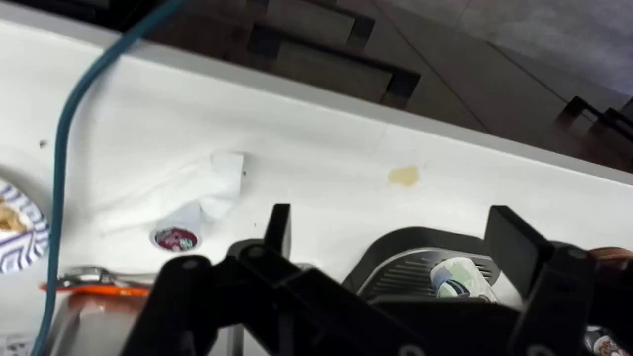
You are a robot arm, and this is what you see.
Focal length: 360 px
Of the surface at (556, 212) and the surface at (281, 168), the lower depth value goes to the surface at (281, 168).
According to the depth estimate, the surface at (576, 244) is 22.3 inches from the camera.
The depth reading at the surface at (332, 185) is 16.1 inches.
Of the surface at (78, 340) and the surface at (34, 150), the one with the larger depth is the surface at (78, 340).
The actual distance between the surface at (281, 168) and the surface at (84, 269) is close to 11.0 inches.
